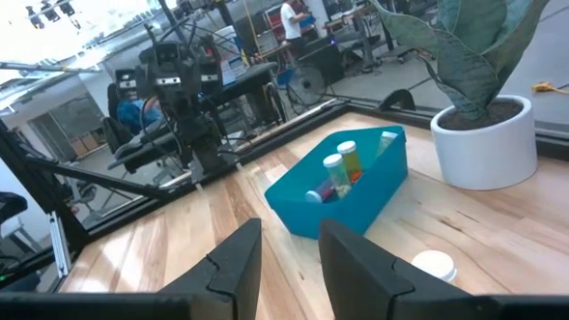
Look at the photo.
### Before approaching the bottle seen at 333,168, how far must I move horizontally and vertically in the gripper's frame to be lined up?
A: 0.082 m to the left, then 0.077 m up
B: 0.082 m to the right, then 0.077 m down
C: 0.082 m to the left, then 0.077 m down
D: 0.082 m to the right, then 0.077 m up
B

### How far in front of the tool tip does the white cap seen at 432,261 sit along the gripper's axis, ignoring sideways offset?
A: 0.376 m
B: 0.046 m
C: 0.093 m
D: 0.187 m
C

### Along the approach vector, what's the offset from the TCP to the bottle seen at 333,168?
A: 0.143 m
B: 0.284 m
B

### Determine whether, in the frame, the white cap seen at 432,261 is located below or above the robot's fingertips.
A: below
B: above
A

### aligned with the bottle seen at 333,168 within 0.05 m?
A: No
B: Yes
A

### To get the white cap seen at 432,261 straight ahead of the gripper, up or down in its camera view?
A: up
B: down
B

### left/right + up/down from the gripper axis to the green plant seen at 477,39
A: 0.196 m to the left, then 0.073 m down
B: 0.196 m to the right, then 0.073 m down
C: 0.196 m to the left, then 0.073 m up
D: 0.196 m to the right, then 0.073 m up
D

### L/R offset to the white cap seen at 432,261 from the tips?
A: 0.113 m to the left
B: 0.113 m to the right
B

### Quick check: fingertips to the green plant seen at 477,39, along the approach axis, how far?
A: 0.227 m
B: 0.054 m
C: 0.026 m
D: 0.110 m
A

